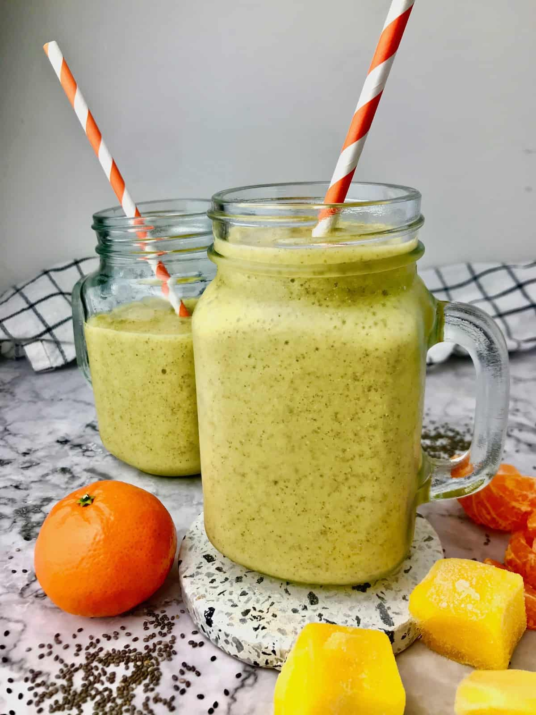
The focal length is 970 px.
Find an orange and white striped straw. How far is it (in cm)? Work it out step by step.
Pixel: (109, 164)
Edge pixels: (49, 44), (182, 316)
Span in pixels = √((182 − 49)² + (316 − 44)²) = 303 px
True span ≈ 12.3 cm
Distance = focal length × true span / span in pixels = 970 × 12.3 / 303 = 39.4 cm
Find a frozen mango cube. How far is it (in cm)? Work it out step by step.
Pixel: (470, 611)
Edge pixels: (421, 581), (517, 641)
Span in pixels = √((517 − 421)² + (641 − 581)²) = 113 px
True span ≈ 3.6 cm
Distance = focal length × true span / span in pixels = 970 × 3.6 / 113 = 30.9 cm
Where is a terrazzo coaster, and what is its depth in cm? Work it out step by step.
Pixel: (290, 606)
Edge pixels: (185, 602), (408, 595)
Span in pixels = √((408 − 185)² + (602 − 595)²) = 223 px
True span ≈ 7.6 cm
Distance = focal length × true span / span in pixels = 970 × 7.6 / 223 = 33.1 cm
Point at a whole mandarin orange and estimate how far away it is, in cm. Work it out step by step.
Pixel: (105, 549)
Edge pixels: (43, 590), (165, 507)
Span in pixels = √((165 − 43)² + (590 − 507)²) = 148 px
True span ≈ 5.0 cm
Distance = focal length × true span / span in pixels = 970 × 5.0 / 148 = 32.8 cm
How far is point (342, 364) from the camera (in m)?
0.303
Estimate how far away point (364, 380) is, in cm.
30.5
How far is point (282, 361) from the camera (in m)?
0.306
